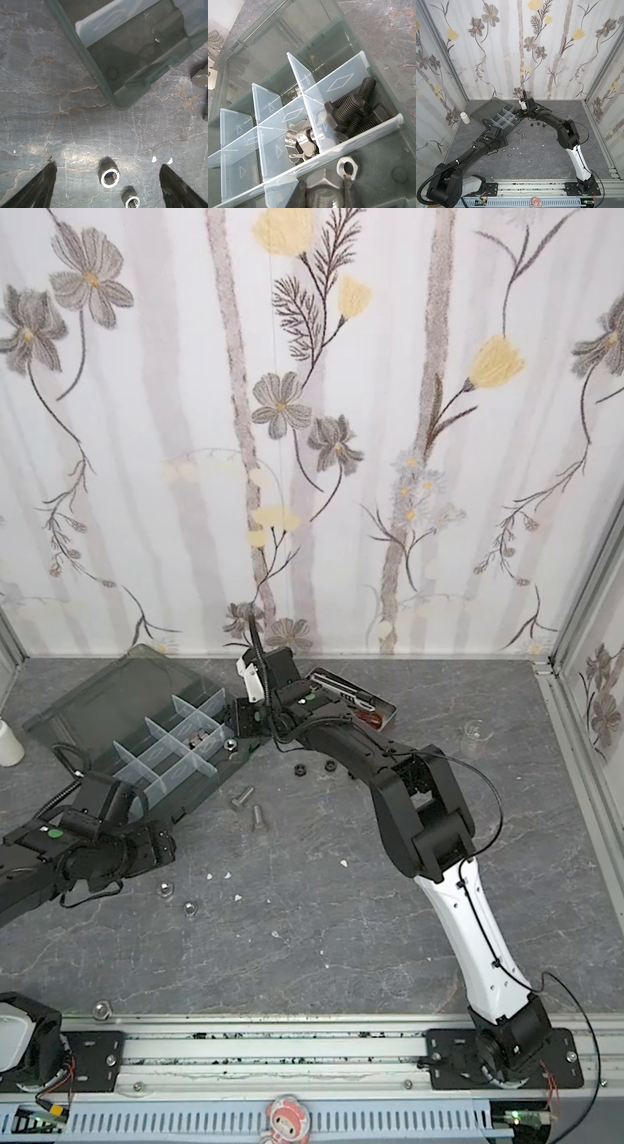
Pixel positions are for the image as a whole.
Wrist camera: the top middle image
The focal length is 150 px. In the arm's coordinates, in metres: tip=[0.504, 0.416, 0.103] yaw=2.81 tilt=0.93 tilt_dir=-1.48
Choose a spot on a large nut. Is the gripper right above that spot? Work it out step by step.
Large nut: pixel (323, 201)
Where the gripper would land: (323, 188)
Error right in the picture ≈ 0.000 m
Error up in the picture ≈ -0.006 m
Picture right, in the arm's axes = (cos(yaw), sin(yaw)) = (cos(2.81), sin(2.81)) = (-0.946, 0.326)
Picture up, in the arm's axes = (-sin(yaw), cos(yaw)) = (-0.326, -0.946)
Move = error right × picture right + error up × picture up = 0.000 × (-0.946, 0.326) + (-0.006) × (-0.326, -0.946) = (0.002, 0.006) m
Goal = tip + move = (0.504, 0.416) + (0.002, 0.006) = (0.506, 0.422) m
Length of the move = √(0.002² + 0.006²) = 0.006 m
Lined up (within 0.02 m)? 0.006 < 0.02, so yes
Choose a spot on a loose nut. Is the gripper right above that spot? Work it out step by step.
Loose nut: pixel (348, 168)
Where the gripper would land: (323, 188)
Error right in the picture ≈ -0.011 m (measured parallel to the ground, though from here the point appears right of the landing spot)
Error up in the picture ≈ 0.010 m
Picture right, in the arm's axes = (cos(yaw), sin(yaw)) = (cos(2.81), sin(2.81)) = (-0.946, 0.326)
Picture up, in the arm's axes = (-sin(yaw), cos(yaw)) = (-0.326, -0.946)
Move = error right × picture right + error up × picture up = -0.011 × (-0.946, 0.326) + 0.010 × (-0.326, -0.946) = (0.007, -0.013) m
Goal = tip + move = (0.504, 0.416) + (0.007, -0.013) = (0.511, 0.403) m
Length of the move = √(0.007² + (-0.013)²) = 0.015 m
Lined up (within 0.02 m)? 0.015 < 0.02, so yes
